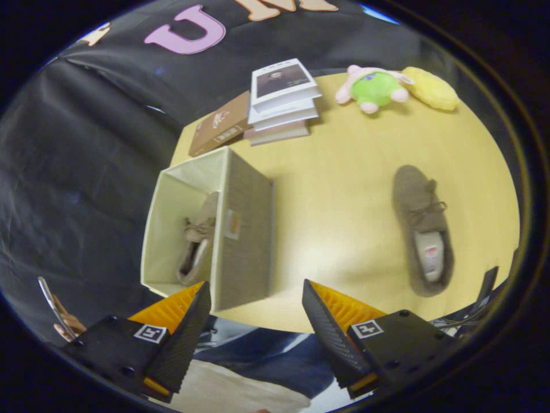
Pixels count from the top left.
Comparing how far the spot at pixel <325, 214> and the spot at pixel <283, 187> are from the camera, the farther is the spot at pixel <283, 187>.
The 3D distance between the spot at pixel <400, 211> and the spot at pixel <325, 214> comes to 14.3cm.
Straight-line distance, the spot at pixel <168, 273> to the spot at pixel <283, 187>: 33.1cm.
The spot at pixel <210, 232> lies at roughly 36.9cm from the camera.
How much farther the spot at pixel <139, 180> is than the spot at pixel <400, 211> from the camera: 37.4cm.
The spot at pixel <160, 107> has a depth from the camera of 69.4cm.
